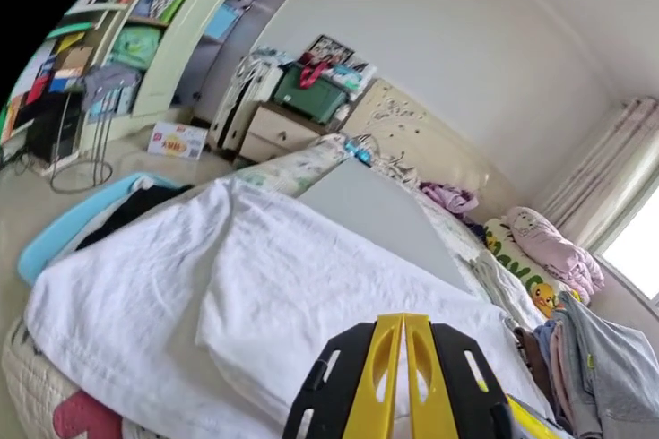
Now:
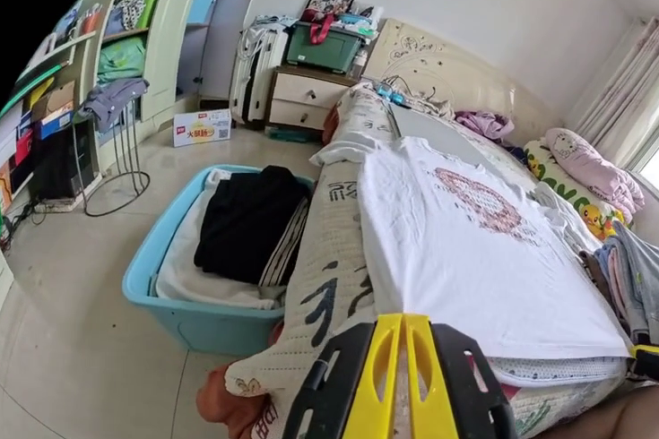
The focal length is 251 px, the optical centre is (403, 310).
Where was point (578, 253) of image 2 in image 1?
[513, 330]
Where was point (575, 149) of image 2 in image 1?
[534, 227]
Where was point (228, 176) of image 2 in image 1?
[149, 185]
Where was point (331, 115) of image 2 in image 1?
hidden
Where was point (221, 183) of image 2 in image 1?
[139, 190]
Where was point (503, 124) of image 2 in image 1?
[467, 200]
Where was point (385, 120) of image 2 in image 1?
[327, 165]
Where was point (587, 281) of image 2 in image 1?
[514, 364]
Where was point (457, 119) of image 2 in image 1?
[422, 188]
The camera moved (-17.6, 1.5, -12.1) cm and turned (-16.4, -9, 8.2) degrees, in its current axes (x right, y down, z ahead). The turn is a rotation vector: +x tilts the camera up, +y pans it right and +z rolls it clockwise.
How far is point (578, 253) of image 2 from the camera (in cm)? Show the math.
Match in image 1: (513, 330)
Lens distortion: too large to triangulate
Estimated depth ≈ 64.6 cm
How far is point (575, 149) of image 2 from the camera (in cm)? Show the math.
Match in image 1: (534, 227)
Lens distortion: too large to triangulate
Estimated depth ≈ 116.0 cm
